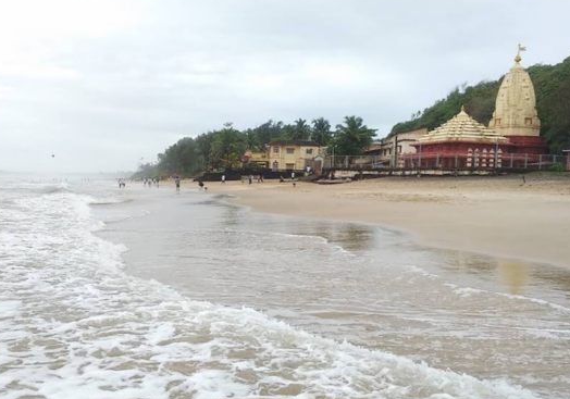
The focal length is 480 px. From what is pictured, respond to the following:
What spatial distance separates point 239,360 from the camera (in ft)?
14.1

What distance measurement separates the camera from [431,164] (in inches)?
1576

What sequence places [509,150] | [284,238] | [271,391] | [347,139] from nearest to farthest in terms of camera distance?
[271,391]
[284,238]
[509,150]
[347,139]

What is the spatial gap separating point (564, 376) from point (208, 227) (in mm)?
11916

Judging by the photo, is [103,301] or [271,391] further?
[103,301]

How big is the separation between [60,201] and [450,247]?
981 inches

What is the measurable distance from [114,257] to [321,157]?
5083 centimetres

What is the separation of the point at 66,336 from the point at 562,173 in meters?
34.6

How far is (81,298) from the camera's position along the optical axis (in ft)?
20.8

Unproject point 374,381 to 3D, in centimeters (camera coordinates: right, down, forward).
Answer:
(71, 145, 389)

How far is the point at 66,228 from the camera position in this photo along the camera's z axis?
560 inches

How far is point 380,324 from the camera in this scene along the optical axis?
5.33 meters

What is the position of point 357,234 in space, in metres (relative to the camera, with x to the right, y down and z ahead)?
(1.97, 0.95, 13.34)

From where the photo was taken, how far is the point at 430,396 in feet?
12.0

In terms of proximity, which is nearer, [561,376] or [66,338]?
[561,376]

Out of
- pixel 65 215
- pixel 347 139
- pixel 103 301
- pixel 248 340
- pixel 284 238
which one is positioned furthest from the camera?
pixel 347 139

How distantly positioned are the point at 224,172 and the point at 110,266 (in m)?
56.5

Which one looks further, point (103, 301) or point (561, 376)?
point (103, 301)

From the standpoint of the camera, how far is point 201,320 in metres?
5.37

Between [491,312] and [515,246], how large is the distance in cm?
536

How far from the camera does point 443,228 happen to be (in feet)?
44.8

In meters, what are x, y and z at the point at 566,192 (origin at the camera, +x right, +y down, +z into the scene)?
(12.68, -0.30, 22.51)

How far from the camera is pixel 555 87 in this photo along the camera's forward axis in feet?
174
